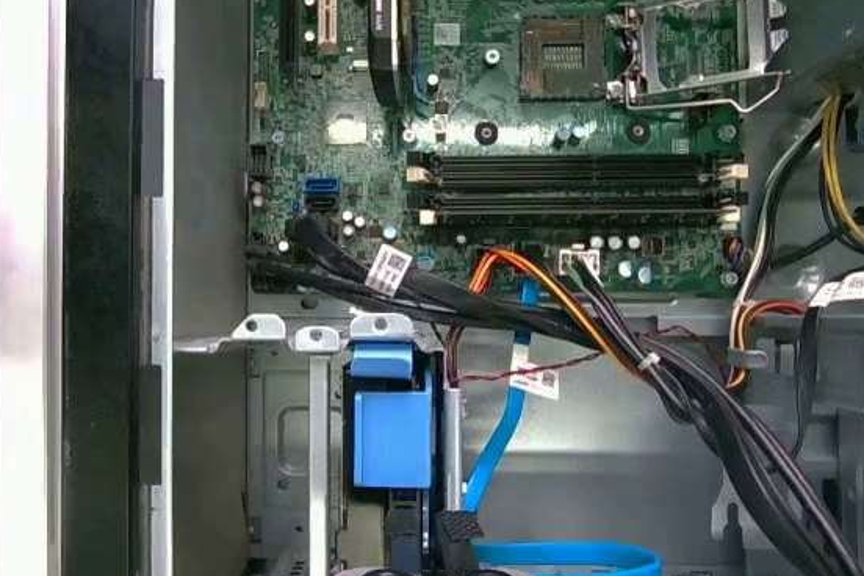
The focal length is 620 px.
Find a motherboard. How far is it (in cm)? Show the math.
Location: (442, 110)
Opposite edges: (251, 107), (733, 107)
Size in pixels = 733 - 251 = 482 px
Actual size ≈ 23.8 cm
Distance = focal length × actual size / size in pixels = 620 × 23.8 / 482 = 30.6 cm
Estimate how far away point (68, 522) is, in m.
0.158
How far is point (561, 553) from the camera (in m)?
0.204
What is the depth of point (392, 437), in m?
0.170
